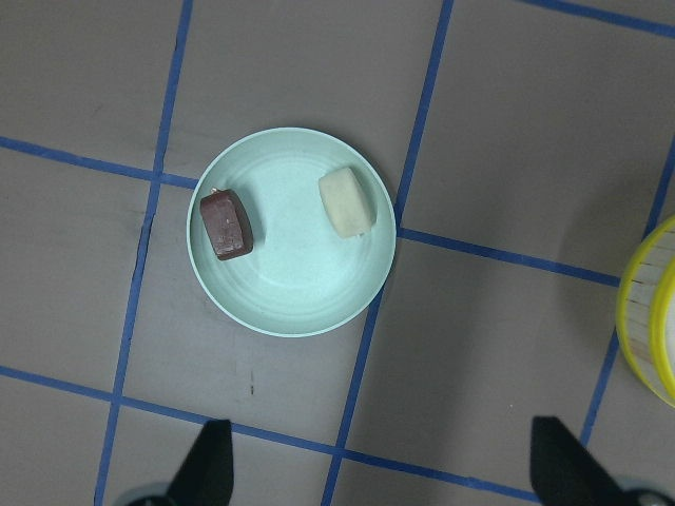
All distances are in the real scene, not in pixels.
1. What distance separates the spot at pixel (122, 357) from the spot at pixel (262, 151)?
Somewhere around 26.2 cm.
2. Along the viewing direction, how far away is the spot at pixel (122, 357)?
The camera is 51.2 cm from the spot at pixel (122, 357).
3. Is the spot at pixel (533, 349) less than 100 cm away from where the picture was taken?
Yes
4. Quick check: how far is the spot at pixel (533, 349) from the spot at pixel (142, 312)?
Close to 40.1 cm.
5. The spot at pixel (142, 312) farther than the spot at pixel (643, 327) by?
It's 7.1 cm deeper.
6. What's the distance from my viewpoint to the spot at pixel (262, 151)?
I'd say 47.1 cm.
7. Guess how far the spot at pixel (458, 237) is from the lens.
Estimated at 48.4 cm.
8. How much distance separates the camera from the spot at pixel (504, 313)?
The spot at pixel (504, 313) sits about 49.0 cm away.
